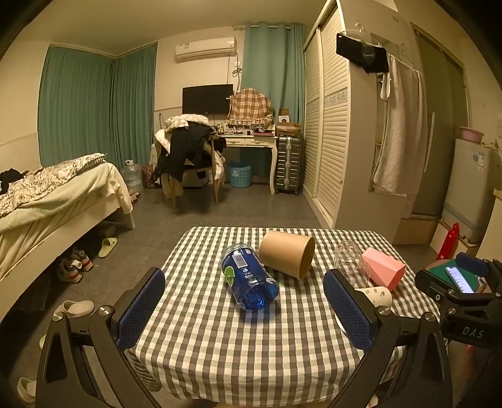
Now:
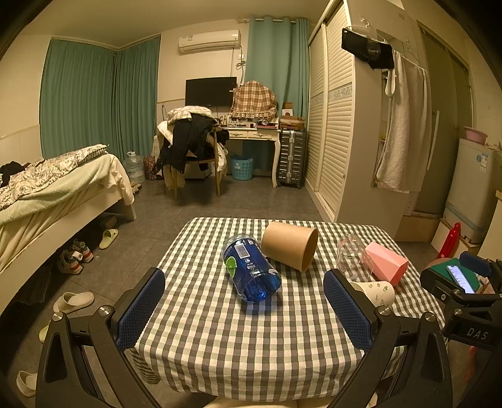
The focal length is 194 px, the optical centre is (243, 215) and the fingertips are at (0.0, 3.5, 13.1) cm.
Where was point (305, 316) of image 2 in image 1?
[303, 322]
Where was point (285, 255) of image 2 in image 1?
[282, 263]
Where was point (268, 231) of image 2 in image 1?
[265, 239]
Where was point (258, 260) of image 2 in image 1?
[256, 269]
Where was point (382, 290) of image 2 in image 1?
[379, 296]
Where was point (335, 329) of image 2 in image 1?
[334, 335]
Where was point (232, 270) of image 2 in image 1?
[230, 279]
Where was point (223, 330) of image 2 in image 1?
[222, 338]
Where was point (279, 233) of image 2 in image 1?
[276, 242]
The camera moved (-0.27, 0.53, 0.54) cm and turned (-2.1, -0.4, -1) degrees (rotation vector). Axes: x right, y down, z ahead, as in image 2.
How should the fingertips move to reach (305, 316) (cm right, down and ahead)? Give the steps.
Match in image 1: (303, 322)
Lens distortion: too large to triangulate
Estimated depth ≈ 25.9 cm
Right of the camera ≈ 9.6 cm
Down from the camera ≈ 15.6 cm
Offset = (right, down, depth) - fingertips = (9.6, 15.6, 25.9) - (0.0, 3.5, 13.1) = (9.6, 12.1, 12.8) cm
Between the fingers? no
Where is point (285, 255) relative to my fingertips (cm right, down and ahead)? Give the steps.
Match in image 1: (282, 263)
Lens distortion: small
With the camera's turn undone = (282, 263) rotated by (2.1, 0.4, 1) degrees = (282, 256)
Parallax in x = 282 - 285 = -3 px, too small to triangulate
Estimated depth ≈ 33.1 cm
Right of the camera ≈ 7.3 cm
Down from the camera ≈ 7.1 cm
Offset = (right, down, depth) - fingertips = (7.3, 7.1, 33.1) - (0.0, 3.5, 13.1) = (7.3, 3.6, 20.0) cm
Between the fingers? no
